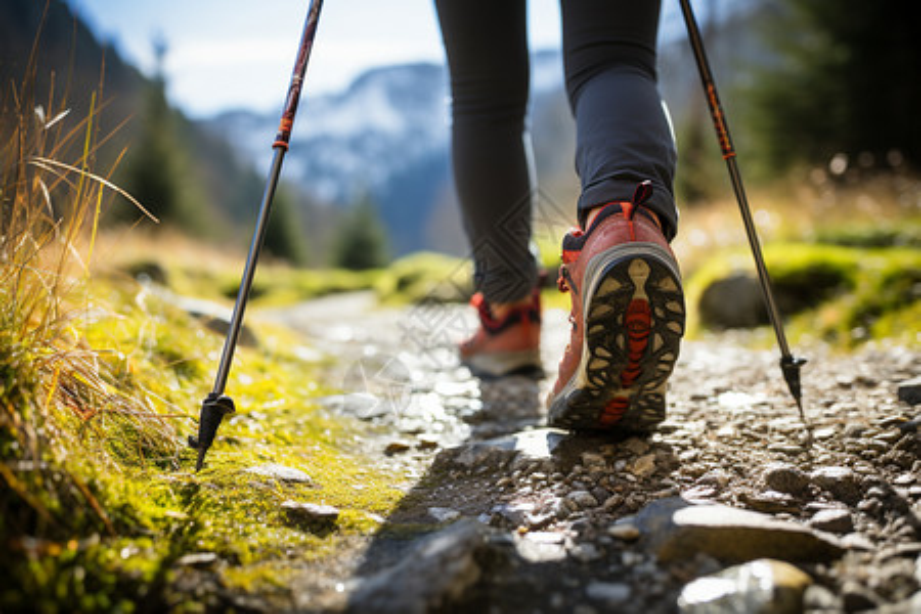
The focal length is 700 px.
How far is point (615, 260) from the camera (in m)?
0.642
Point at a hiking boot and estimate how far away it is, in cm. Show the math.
Location: (619, 322)
Edge pixels: (606, 428), (643, 183)
Span in the image = √((643 − 606)² + (428 − 183)²) = 248 px
Real span ≈ 23.6 cm
Distance from the camera = focal length × real span / span in the image = 700 × 23.6 / 248 = 66.6 cm
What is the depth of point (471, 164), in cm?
95.0
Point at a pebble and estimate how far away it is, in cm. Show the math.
Location: (279, 473)
Edge pixels: (244, 469), (312, 479)
Span in the image = √((312 − 244)² + (479 − 469)²) = 69 px
Real span ≈ 6.7 cm
Distance from the camera = focal length × real span / span in the image = 700 × 6.7 / 69 = 68.0 cm
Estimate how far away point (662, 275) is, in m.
0.647
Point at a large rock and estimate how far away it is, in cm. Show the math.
Location: (727, 535)
Edge pixels: (637, 522), (842, 547)
Span in the image = √((842 − 637)² + (547 − 522)²) = 207 px
Real span ≈ 15.6 cm
Distance from the camera = focal length × real span / span in the image = 700 × 15.6 / 207 = 52.8 cm
